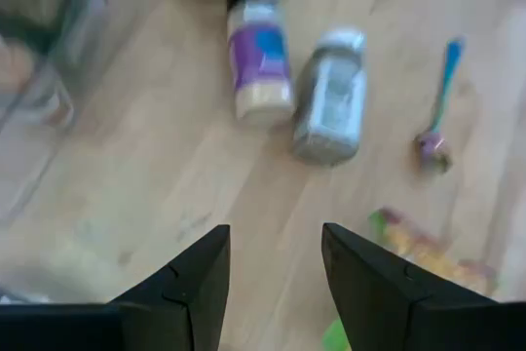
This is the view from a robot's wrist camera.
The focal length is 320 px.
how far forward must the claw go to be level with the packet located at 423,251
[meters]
Depth-wise, along the approach, the packet located at 423,251 lies in front of the fingers by 0.099 meters.
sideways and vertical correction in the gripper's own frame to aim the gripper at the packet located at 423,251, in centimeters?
The in-plane displacement from the gripper axis to the packet located at 423,251 amounts to 11.8 centimeters right and 7.1 centimeters down.
